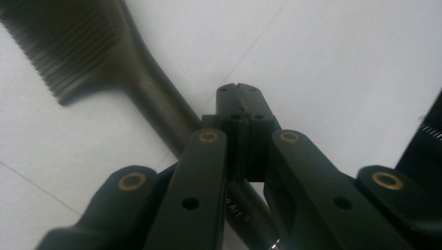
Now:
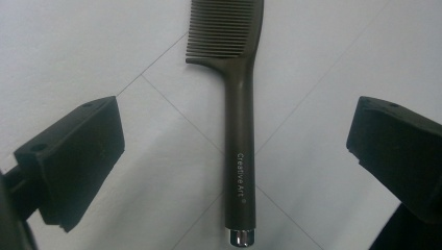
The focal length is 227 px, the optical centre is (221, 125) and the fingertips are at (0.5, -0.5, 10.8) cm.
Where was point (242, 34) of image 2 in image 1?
[98, 18]
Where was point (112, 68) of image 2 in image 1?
out of view
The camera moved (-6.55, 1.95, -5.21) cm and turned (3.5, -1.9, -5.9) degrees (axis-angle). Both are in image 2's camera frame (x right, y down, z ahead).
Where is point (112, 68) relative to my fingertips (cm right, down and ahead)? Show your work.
In image 1: out of view, so can't triangulate
Estimated depth ≈ 14.7 cm
Right of the camera = (x − centre x) × depth ÷ focal length = (112 − 221) × 14.7 ÷ 227 = -7.1 cm
Down from the camera = (y − centre y) × depth ÷ focal length = (68 − 125) × 14.7 ÷ 227 = -3.7 cm
From the fingertips = (right, down, depth) − fingertips = (-7.1, -3.7, 14.7) − (0.5, -0.5, 10.8) = (-7.6, -3.2, 3.9) cm
Between the fingers? no
